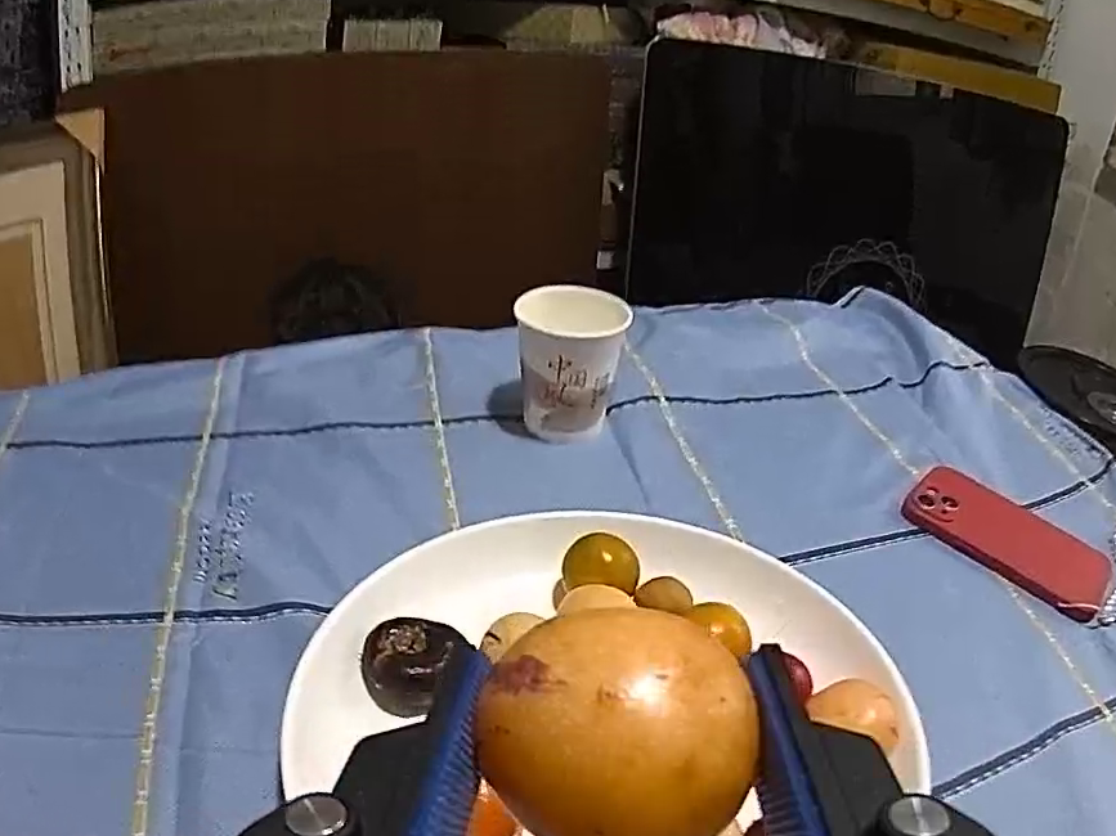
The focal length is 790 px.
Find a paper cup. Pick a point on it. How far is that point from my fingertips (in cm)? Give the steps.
Where the fingertips would meet: pixel (612, 680), depth ≈ 13.1 cm
Paper cup: pixel (572, 380), depth ≈ 48.3 cm
Forward = object depth - fingertip depth = 48.3 - 13.1 = 35.2 cm
Right of the fingertips ≈ -2.5 cm
Down from the fingertips ≈ -9.2 cm
Distance = √(forward² + right² + down²) = √(35.2² + (-2.5)² + (-9.2)²) = 36.5 cm
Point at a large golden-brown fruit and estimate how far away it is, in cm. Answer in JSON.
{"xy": [621, 746], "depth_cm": 9.2}
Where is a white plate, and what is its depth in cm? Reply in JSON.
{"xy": [332, 719], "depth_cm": 29.2}
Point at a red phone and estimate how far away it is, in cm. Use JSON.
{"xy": [1007, 543], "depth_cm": 46.6}
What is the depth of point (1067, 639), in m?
0.409
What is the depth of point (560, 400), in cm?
49.3
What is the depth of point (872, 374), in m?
0.640
